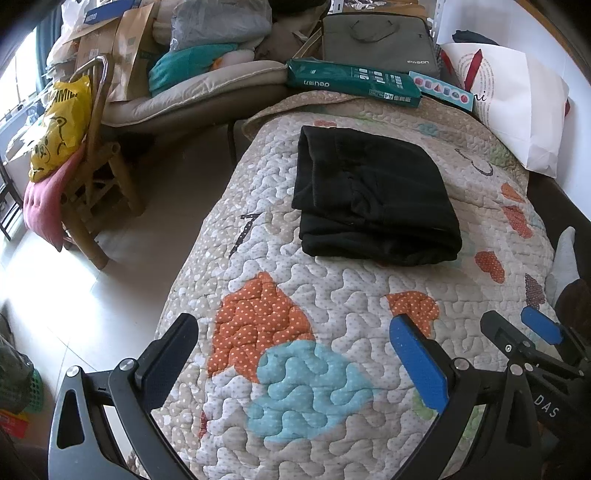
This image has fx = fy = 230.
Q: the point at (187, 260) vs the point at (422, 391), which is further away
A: point at (187, 260)
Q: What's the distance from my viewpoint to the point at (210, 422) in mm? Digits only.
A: 128
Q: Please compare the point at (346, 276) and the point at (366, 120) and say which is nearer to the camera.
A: point at (346, 276)
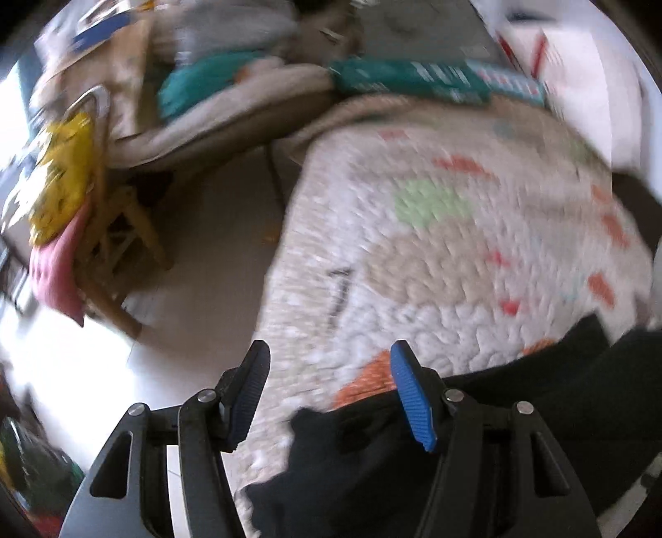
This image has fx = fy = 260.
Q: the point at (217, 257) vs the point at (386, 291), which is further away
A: point at (217, 257)
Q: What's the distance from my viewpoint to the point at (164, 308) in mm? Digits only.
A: 607
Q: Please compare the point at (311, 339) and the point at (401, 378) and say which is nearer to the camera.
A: point at (401, 378)
